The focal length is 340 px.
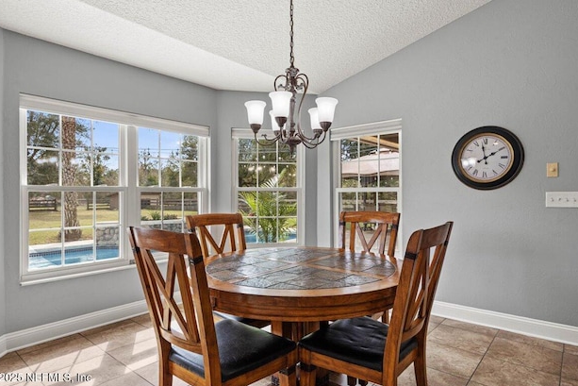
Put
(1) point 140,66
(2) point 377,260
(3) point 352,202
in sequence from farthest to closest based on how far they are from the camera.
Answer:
(3) point 352,202, (1) point 140,66, (2) point 377,260

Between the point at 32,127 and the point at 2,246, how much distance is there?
0.96 m

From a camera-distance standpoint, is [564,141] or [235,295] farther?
[564,141]

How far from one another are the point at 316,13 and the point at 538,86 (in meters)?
1.96

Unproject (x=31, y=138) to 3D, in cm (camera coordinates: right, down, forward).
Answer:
(-209, -44, 277)

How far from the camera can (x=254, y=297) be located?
142 centimetres

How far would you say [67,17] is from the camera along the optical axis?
2.45 metres

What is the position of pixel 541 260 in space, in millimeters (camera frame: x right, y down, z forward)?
(2123, 571, 2847)

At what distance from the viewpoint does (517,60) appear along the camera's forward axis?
2.95 metres

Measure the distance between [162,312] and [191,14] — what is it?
2.19m

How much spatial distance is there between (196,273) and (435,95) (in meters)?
3.05

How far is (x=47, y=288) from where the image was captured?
109 inches

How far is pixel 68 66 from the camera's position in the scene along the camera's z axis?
9.48ft

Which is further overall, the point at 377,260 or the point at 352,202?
the point at 352,202

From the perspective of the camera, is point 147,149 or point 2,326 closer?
point 2,326

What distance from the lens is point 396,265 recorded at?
6.53ft

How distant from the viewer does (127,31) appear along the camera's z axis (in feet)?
8.82

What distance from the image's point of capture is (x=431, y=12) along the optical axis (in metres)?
3.03

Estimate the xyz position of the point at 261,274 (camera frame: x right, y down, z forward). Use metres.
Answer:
(-0.14, 0.43, 1.78)

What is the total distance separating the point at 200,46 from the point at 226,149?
4.40 feet

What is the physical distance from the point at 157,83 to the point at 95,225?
1.55 meters

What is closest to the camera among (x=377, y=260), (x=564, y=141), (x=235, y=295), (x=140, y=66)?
(x=235, y=295)

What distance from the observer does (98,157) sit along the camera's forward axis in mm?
3173
